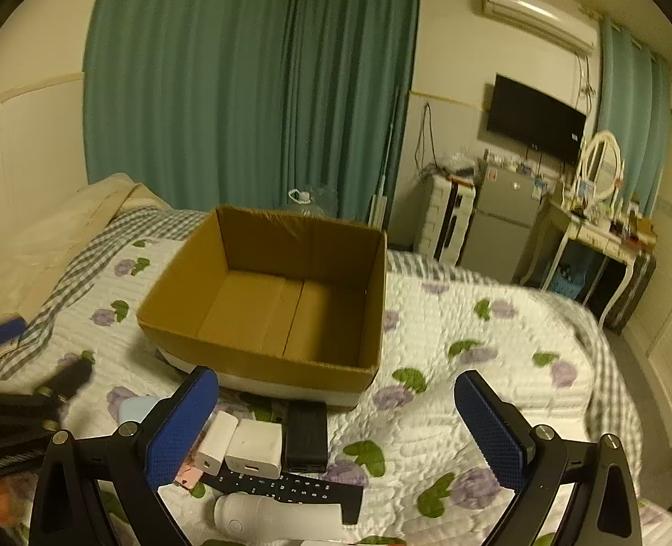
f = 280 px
Depth of the spot at (315, 211) minus depth of the black remote at (291, 487)?
Options: 139.6 centimeters | 205.5 centimeters | 64.4 centimeters | 94.8 centimeters
139.6 centimeters
Find the distance between the spot at (271, 76) and the camera.
Options: 161.1 centimeters | 348.5 centimeters
161.1 centimeters
What's the camera depth reading for the black power bank at (306, 436)?
Options: 22.4 centimeters | 10.7 centimeters | 46.8 centimeters | 98.1 centimeters
22.4 centimeters
